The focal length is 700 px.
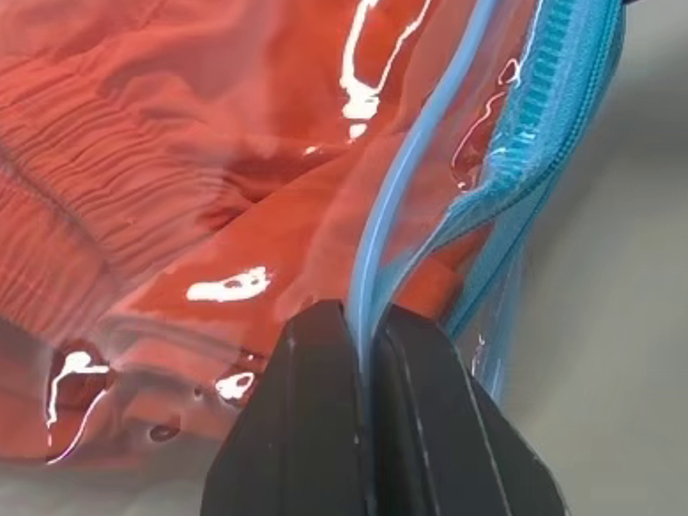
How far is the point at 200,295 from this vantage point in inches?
5.17

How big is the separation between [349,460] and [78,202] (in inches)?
4.48

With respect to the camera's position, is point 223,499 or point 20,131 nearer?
point 223,499

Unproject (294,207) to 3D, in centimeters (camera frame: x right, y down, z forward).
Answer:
(-1.0, -1.0, 13.7)

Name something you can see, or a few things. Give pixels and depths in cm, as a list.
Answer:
- blue zipper (559, 78): 12.0 cm

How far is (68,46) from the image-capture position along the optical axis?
0.175 meters

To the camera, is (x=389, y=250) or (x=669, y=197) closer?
(x=389, y=250)

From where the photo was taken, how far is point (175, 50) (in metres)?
0.167

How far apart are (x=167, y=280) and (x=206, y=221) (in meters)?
0.017

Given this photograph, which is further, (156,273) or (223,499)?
(156,273)

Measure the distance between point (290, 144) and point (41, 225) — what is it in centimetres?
6.1

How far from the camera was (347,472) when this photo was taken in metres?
0.062

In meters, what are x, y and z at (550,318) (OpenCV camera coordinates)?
(0.051, 0.015, 0.178)

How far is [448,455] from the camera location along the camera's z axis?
0.065 m

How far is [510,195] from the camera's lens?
111mm

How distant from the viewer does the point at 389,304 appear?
8.8 cm

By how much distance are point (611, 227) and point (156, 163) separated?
117mm

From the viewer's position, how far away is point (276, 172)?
0.150m
